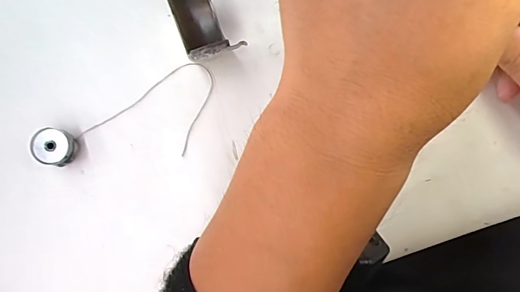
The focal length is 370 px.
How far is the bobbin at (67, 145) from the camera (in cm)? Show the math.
Endpoints: (33, 159), (214, 78)
Actual span ~ 12.5 cm
Apparent span = sqrt((214 - 33)**2 + (159 - 78)**2) = 198 px
Depth = focal length * actual span / apparent span = 370 * 12.5 / 198 = 23.4 cm
